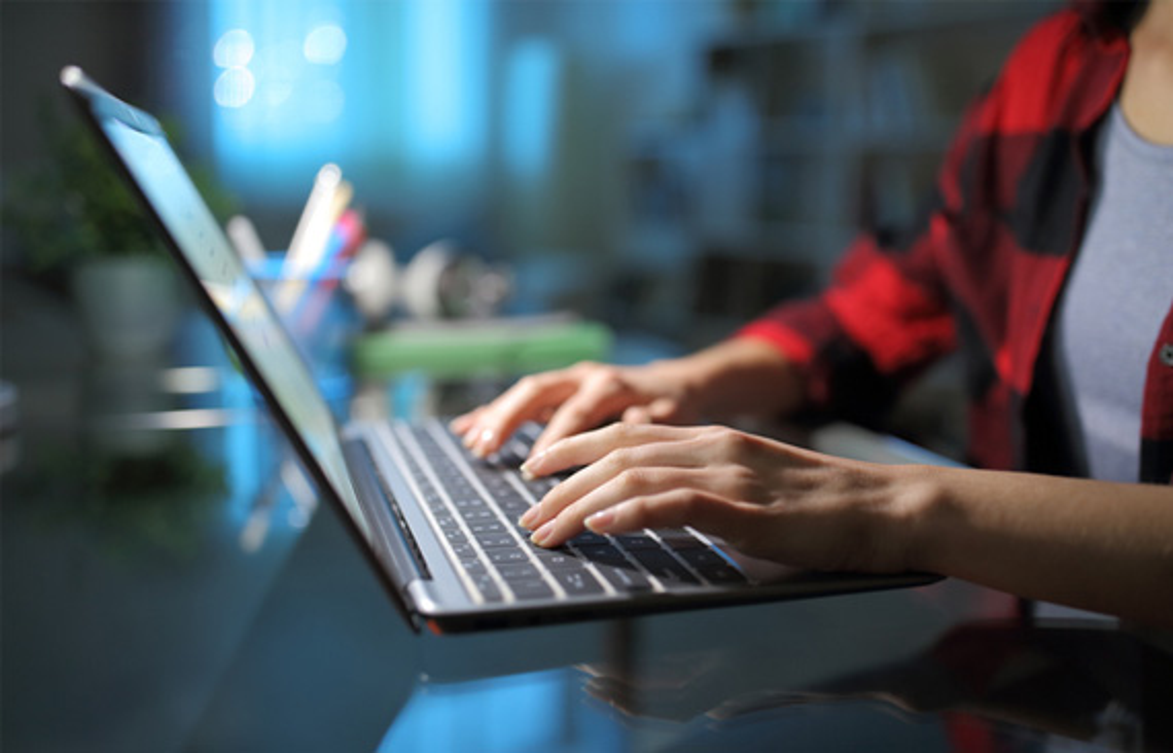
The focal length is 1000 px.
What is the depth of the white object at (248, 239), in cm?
135.2
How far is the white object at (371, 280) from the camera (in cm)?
144.6
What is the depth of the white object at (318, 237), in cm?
135.9
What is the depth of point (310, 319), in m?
1.27
